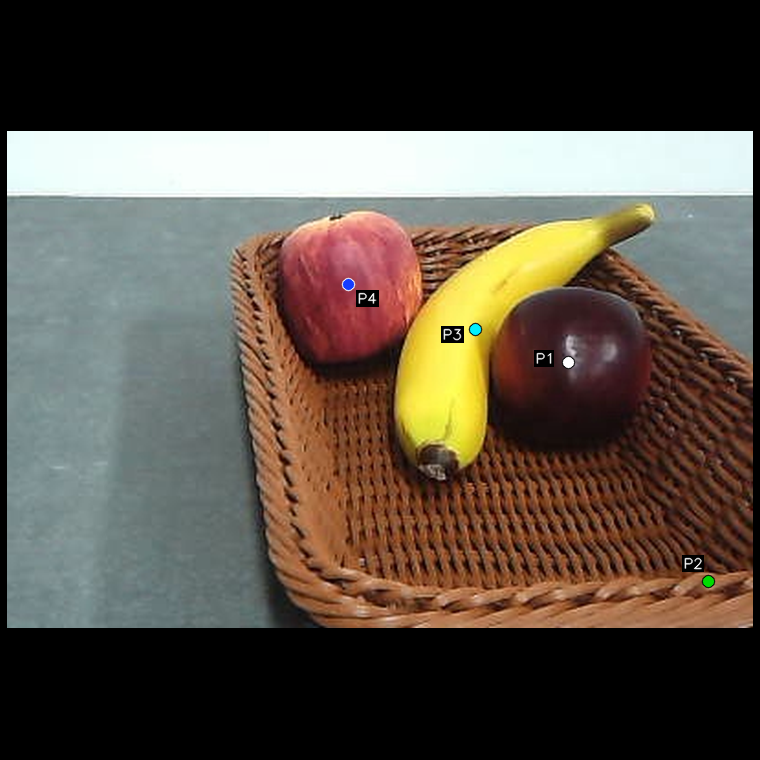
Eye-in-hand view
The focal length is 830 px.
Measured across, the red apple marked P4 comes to 2.7 inches.
